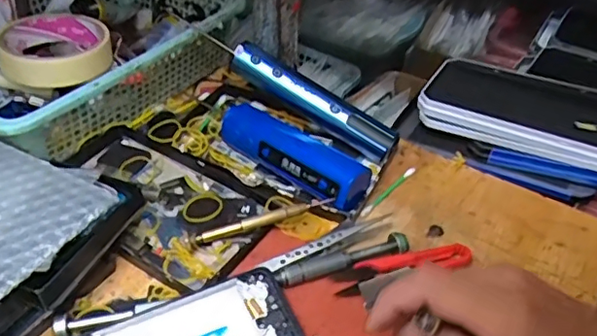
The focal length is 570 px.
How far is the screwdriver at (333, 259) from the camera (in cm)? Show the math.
Edge pixels: (276, 280), (408, 239)
Real span across the line of sight ≈ 9.4 cm
Span in pixels = √((408 - 276)² + (280 - 239)²) = 138 px
Depth = focal length × real span / span in pixels = 570 × 9.4 / 138 = 38.8 cm
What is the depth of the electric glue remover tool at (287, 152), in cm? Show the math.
Edge pixels: (222, 117), (366, 194)
Real span across the line of sight ≈ 13.1 cm
Span in pixels = √((366 - 222)² + (194 - 117)²) = 163 px
Depth = focal length × real span / span in pixels = 570 × 13.1 / 163 = 45.8 cm
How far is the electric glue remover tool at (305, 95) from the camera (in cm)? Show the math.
Edge pixels: (234, 51), (390, 150)
Real span across the line of sight ≈ 15.7 cm
Span in pixels = √((390 - 234)² + (150 - 51)²) = 185 px
Depth = focal length × real span / span in pixels = 570 × 15.7 / 185 = 48.4 cm
